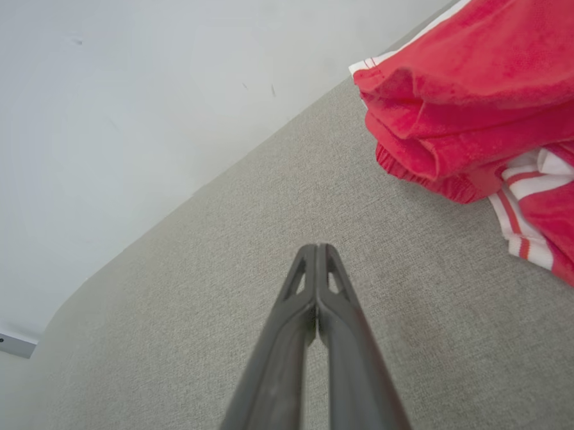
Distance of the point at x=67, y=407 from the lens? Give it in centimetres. 32.3 centimetres
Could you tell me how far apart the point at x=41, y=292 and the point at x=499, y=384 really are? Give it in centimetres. 105.9 centimetres
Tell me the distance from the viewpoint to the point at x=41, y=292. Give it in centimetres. 88.0 centimetres
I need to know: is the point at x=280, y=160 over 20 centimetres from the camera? yes
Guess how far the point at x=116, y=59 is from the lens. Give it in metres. 0.513 metres
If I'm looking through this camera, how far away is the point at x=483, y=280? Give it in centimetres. 13.5 centimetres
